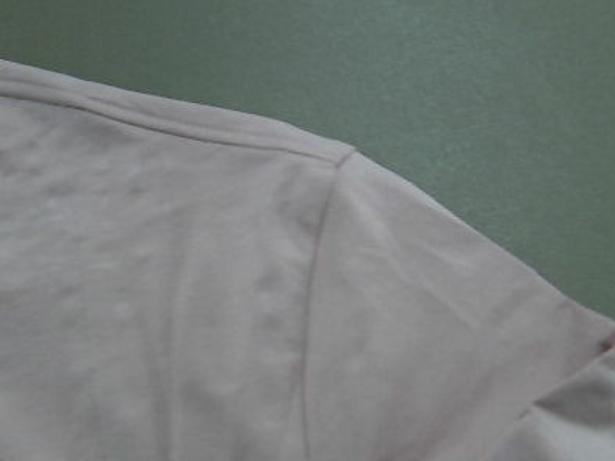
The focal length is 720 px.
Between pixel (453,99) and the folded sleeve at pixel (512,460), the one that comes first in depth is the folded sleeve at pixel (512,460).
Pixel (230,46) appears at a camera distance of 24 centimetres.
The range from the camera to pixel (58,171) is 22 centimetres.
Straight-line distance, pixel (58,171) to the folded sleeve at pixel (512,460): 15 centimetres.
